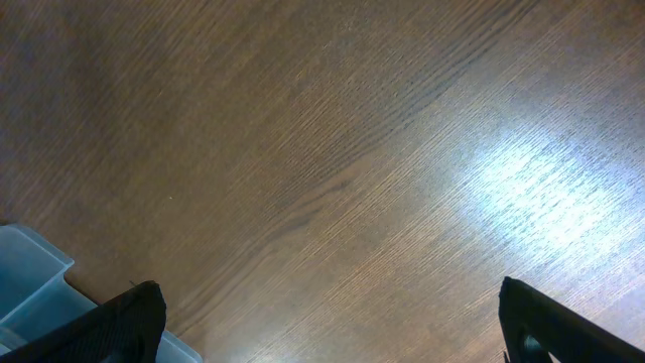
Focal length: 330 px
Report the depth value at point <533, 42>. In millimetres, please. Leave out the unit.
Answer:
268
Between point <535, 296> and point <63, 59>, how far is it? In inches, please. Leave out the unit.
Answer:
13.9
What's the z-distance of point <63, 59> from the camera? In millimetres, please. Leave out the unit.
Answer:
270
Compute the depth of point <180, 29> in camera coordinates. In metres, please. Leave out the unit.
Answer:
0.265
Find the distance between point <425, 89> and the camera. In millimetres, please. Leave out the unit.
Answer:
278
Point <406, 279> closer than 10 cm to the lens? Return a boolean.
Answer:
False
